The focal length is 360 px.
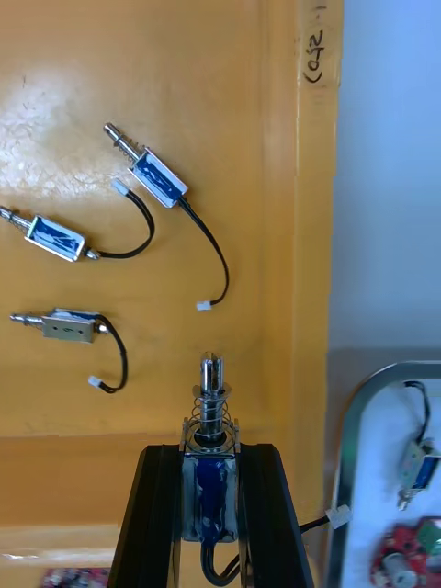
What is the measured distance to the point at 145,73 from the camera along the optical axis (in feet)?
0.61

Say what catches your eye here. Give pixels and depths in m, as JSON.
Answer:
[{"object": "yellow bin", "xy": [229, 83], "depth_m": 0.188}]

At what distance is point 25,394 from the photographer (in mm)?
239

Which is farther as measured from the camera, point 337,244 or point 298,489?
point 337,244

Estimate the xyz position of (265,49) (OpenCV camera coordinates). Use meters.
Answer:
(0.028, -0.121, 0.184)

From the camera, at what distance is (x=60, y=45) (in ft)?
0.60

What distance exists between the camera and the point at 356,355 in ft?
0.76

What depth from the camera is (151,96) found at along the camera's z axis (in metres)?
0.19

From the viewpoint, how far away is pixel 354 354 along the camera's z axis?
0.23 m

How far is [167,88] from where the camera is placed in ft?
0.62

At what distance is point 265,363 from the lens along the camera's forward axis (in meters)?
0.23

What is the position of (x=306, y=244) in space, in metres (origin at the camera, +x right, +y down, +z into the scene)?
(0.038, -0.016, 0.145)

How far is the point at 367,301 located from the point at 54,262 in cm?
19.1

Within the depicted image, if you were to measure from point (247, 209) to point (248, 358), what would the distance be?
94mm

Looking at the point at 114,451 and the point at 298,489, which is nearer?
the point at 298,489

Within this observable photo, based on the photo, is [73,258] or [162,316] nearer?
[73,258]

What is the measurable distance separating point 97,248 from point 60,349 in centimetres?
7.2

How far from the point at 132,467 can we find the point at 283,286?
14.8 centimetres
